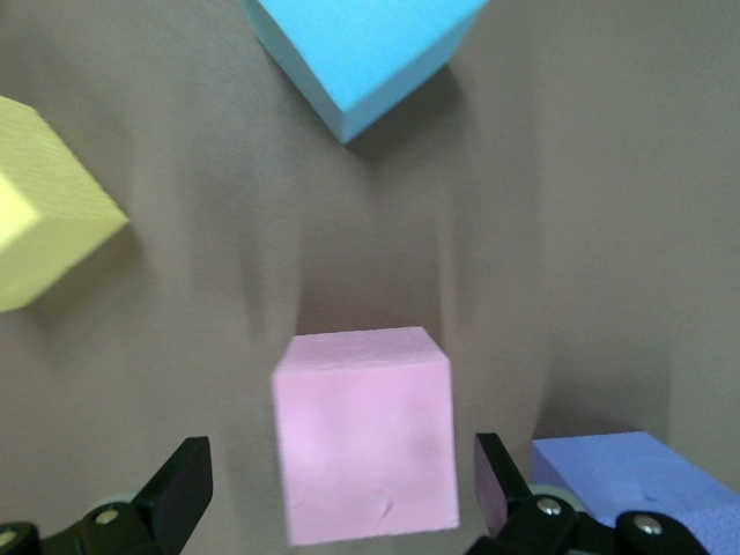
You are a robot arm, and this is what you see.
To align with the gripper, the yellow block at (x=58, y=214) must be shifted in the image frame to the right.
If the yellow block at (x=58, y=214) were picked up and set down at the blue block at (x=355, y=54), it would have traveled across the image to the right.
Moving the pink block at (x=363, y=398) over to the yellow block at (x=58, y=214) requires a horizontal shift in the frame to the left.
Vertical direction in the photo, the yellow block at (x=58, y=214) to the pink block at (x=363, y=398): down.
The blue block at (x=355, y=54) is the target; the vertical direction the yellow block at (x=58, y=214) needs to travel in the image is up.
